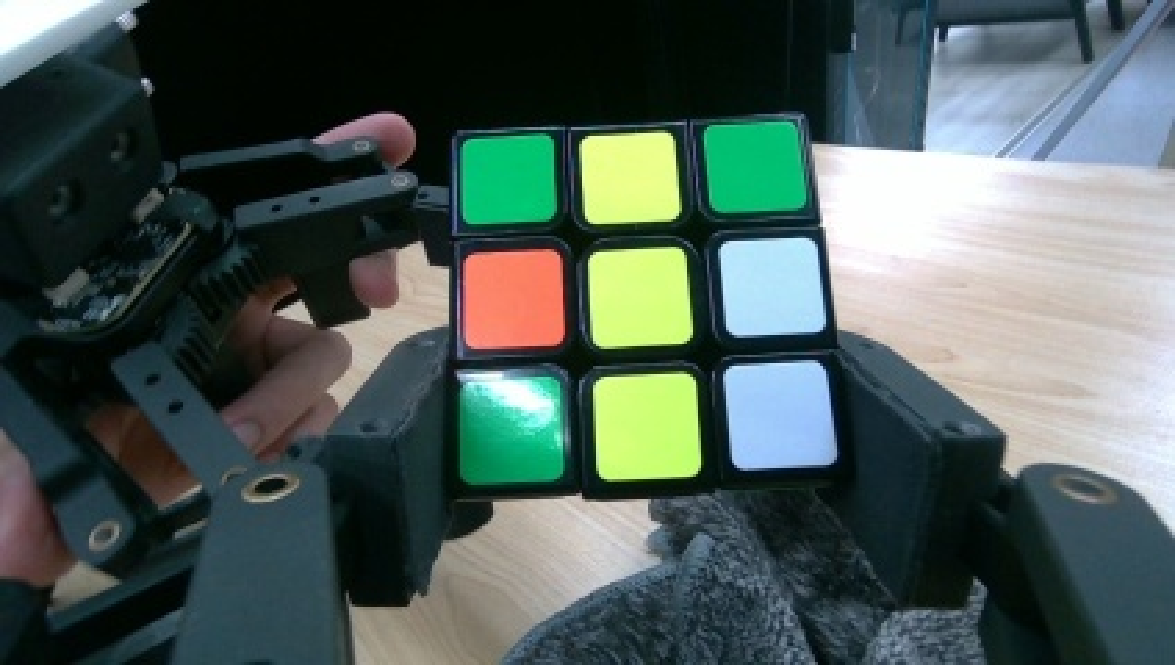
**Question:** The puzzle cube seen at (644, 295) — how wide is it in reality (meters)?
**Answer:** 0.06 meters, roughly.

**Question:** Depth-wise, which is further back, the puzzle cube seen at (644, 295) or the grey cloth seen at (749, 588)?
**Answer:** It's the grey cloth.

